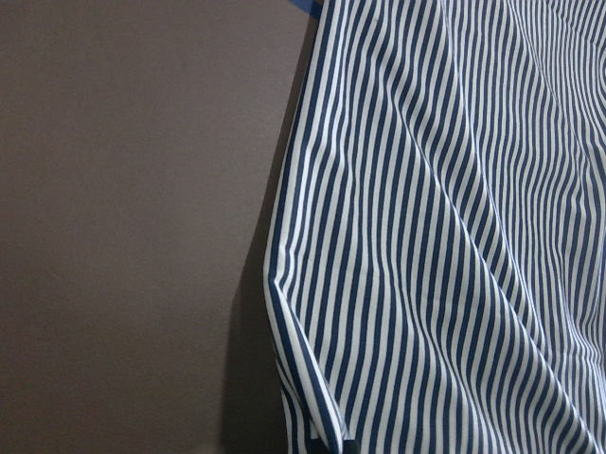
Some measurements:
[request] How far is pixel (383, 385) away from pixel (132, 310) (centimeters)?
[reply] 10.8
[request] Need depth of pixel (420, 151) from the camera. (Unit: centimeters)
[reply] 23.2
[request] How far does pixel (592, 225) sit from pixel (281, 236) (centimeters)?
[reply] 22.2
